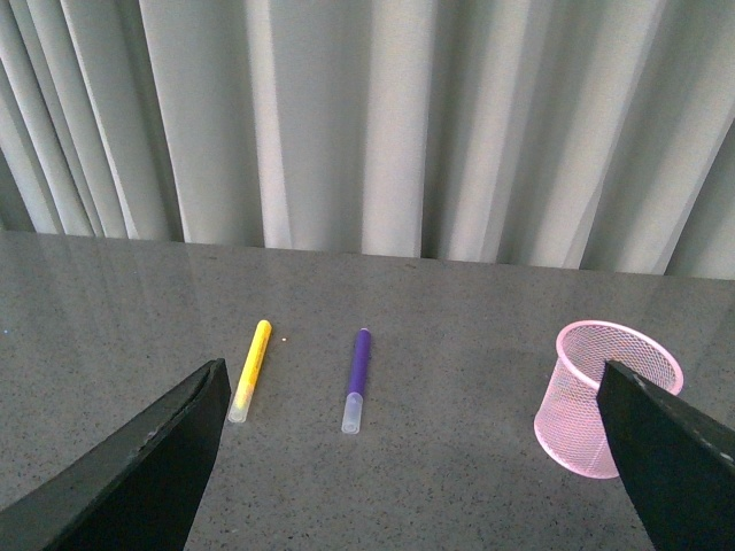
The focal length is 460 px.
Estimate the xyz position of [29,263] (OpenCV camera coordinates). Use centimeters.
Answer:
(-46.1, -2.5, 61.8)

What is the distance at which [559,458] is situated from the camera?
1.249ft

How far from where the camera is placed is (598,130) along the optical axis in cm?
56.2

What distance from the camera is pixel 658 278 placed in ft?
2.179

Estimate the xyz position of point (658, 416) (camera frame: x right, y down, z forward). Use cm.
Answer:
(5.2, 2.4, 8.1)

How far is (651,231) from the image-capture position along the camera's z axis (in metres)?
0.645

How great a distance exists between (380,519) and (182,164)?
0.498m

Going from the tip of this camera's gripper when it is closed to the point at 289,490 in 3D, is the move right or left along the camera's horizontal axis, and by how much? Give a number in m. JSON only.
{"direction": "left", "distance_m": 0.068}

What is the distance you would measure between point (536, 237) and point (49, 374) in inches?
24.43

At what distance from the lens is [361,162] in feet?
2.071

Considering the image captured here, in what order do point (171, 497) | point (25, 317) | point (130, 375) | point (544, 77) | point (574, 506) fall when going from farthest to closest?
point (544, 77) → point (25, 317) → point (130, 375) → point (574, 506) → point (171, 497)

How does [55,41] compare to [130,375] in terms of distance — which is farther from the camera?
[55,41]

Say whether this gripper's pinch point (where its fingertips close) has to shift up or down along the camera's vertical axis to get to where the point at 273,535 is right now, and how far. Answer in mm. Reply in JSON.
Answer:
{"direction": "down", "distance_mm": 156}

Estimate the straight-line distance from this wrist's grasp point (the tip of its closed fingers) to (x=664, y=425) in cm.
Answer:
4.9

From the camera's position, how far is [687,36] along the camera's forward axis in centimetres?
53.5

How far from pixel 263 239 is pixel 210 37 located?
293mm

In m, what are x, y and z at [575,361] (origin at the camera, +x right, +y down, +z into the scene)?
(0.175, 0.067, 0.384)

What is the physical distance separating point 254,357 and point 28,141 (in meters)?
0.463

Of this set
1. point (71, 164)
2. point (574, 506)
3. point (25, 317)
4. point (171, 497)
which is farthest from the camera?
point (71, 164)

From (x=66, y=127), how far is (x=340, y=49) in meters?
0.367

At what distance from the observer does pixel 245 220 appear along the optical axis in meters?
0.697

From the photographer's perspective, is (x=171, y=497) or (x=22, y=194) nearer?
(x=171, y=497)

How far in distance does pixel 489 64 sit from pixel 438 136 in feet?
0.356

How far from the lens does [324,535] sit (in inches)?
12.60

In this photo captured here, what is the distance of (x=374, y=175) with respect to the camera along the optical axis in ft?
2.031

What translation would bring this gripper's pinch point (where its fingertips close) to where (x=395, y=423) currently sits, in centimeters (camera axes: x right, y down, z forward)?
(1.6, 10.5, 30.8)
